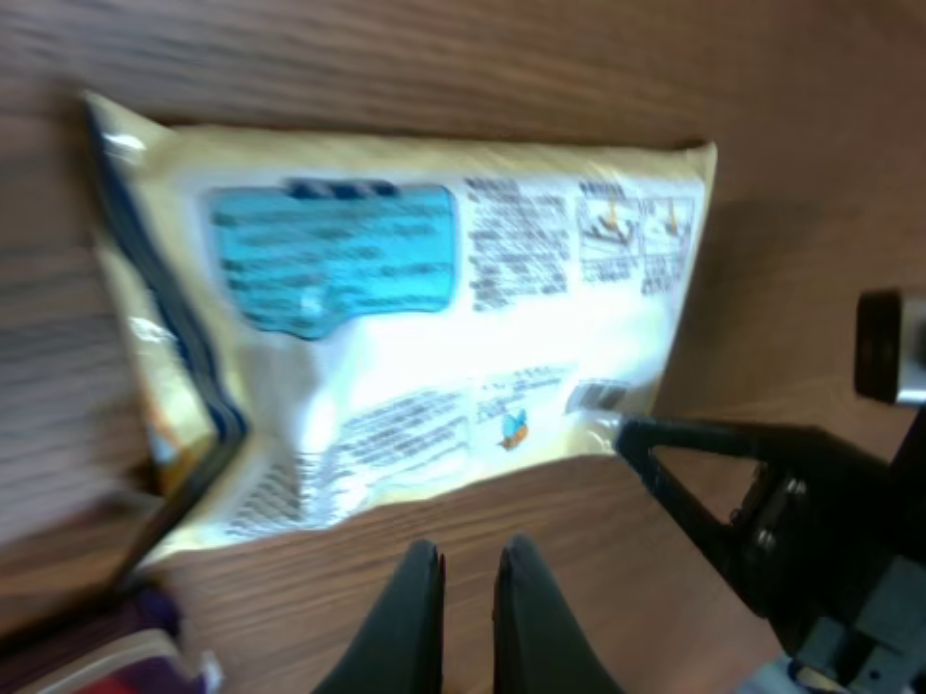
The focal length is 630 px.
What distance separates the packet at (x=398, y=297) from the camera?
Roughly 15.5 cm.

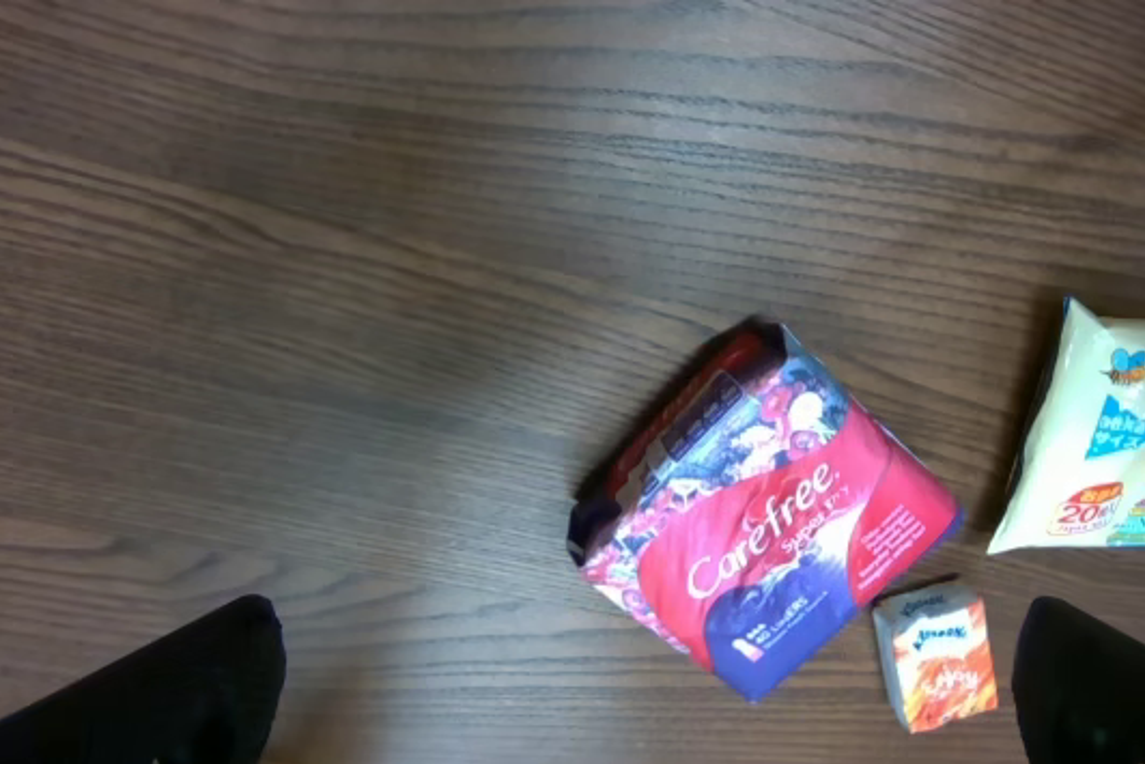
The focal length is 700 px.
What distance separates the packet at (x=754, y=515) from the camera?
Roughly 27.7 cm.

